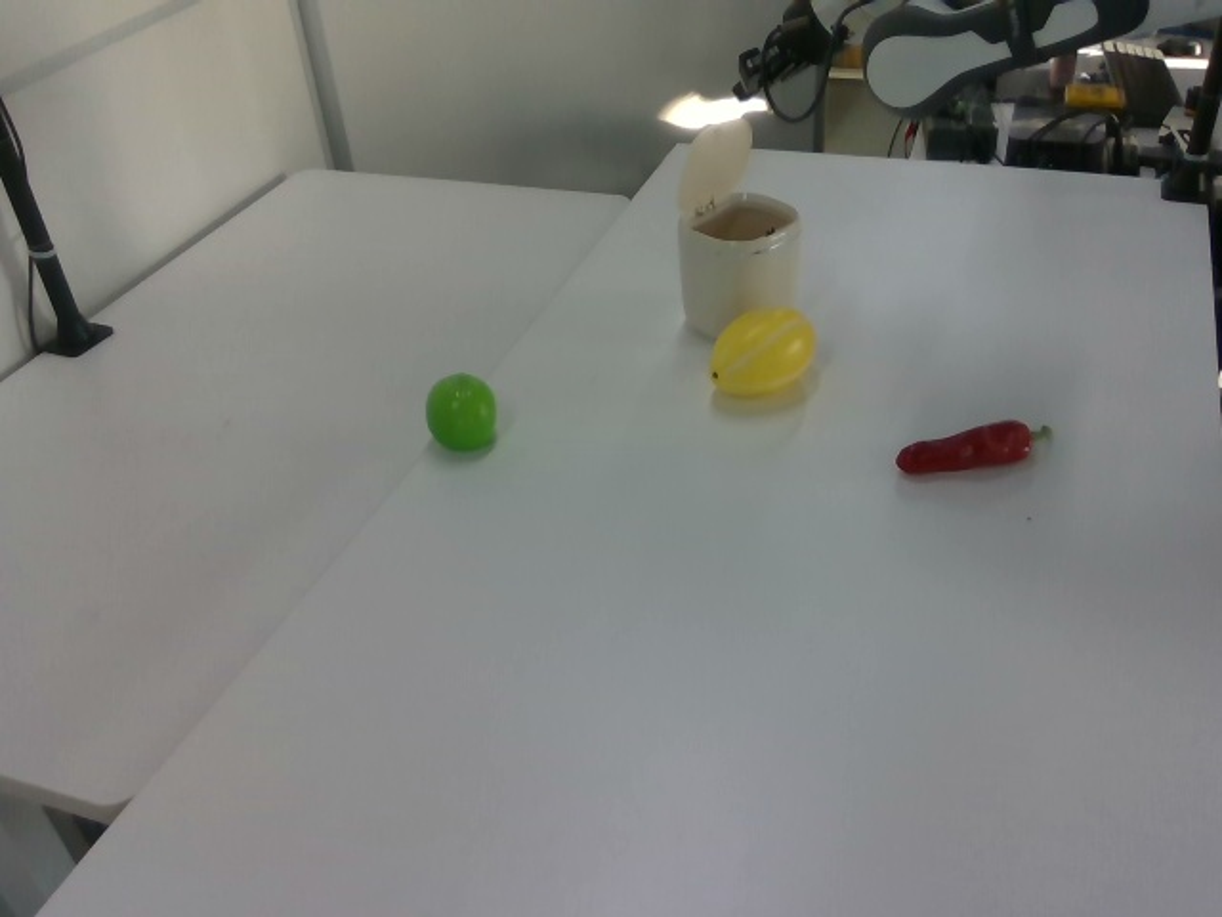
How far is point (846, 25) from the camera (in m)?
1.171
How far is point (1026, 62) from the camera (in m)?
1.006
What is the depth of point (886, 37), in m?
1.059
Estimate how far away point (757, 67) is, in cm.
125.5
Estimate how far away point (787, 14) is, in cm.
122.7
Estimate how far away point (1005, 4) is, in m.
0.989
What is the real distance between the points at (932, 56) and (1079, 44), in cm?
12.4
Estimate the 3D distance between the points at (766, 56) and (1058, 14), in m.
0.356
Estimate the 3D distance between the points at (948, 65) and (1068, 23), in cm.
10.7
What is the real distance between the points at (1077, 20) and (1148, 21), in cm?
5.5
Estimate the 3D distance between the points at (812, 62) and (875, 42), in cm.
17.3
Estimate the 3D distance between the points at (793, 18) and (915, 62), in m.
0.215
